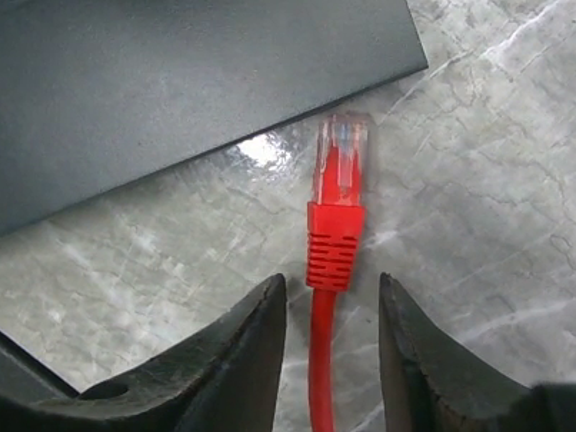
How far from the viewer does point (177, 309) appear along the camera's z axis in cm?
16.6

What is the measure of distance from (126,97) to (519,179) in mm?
97

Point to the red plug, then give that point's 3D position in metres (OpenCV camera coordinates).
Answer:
(339, 190), at (0.013, -0.006, 0.142)

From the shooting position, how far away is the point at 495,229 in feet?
0.471

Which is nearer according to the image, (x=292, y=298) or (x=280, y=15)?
(x=280, y=15)

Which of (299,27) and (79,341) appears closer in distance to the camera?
(299,27)

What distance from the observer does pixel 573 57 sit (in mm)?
131

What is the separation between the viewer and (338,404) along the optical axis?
16.3 centimetres

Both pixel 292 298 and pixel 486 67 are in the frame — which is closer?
pixel 486 67

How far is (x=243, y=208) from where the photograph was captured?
0.155 meters

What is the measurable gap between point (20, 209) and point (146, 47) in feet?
0.164

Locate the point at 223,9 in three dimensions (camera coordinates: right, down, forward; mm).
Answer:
(-13, -43, 120)

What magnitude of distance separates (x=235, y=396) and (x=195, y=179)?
7.6 cm

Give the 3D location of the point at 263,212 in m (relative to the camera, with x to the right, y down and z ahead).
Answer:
(-0.006, -0.001, 0.154)

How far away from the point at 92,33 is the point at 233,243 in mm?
63

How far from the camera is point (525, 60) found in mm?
133

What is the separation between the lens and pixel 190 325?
16.6cm

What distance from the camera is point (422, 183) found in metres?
0.144
